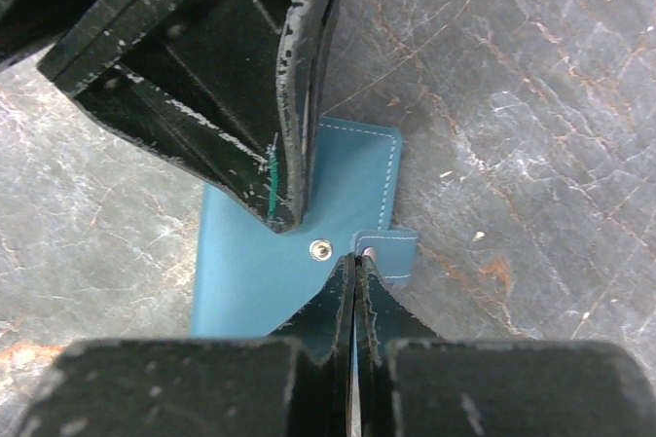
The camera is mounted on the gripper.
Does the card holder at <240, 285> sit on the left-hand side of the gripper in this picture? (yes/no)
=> Yes
